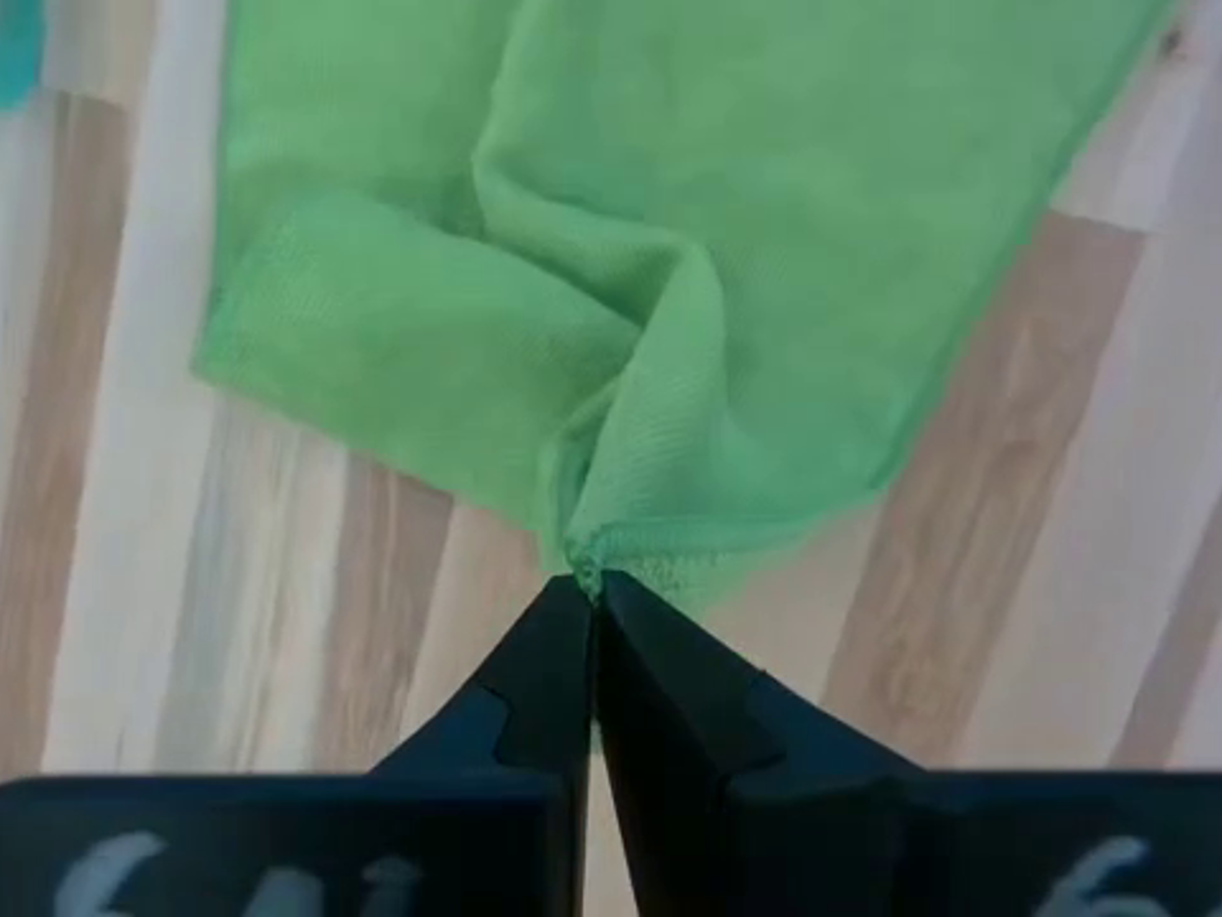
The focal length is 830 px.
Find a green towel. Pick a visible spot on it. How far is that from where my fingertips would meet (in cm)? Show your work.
Where the fingertips would meet: at (585, 611), depth ≈ 11.0 cm
Green towel: at (622, 227), depth ≈ 24.4 cm
Ahead = object depth − fingertip depth = 24.4 − 11.0 = 13.4 cm
Right of the fingertips ≈ 2.4 cm
Down from the fingertips ≈ -9.0 cm
Distance = √(ahead² + right² + down²) = √(13.4² + 2.4² + (-9.0)²) = 16.3 cm
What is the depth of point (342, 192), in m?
0.260
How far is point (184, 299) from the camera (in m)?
0.277
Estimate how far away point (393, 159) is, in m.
0.260
